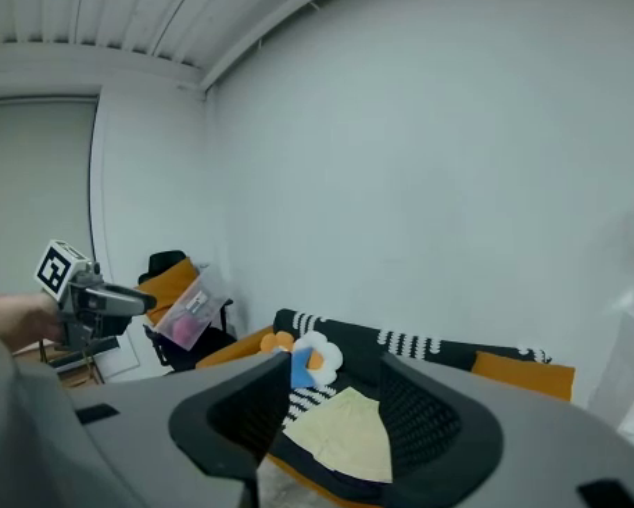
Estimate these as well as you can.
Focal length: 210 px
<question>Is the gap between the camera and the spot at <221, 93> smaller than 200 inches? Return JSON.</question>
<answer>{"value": true}</answer>
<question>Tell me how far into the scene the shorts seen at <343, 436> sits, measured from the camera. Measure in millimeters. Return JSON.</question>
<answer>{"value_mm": 690}</answer>
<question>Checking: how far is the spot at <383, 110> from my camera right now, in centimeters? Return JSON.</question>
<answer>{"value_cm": 86.6}</answer>
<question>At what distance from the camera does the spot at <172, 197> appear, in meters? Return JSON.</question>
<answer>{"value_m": 1.657}</answer>
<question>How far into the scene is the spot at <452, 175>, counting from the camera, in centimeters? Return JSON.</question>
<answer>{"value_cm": 73.1}</answer>
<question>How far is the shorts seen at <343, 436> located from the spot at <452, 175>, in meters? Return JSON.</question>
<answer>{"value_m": 1.177}</answer>
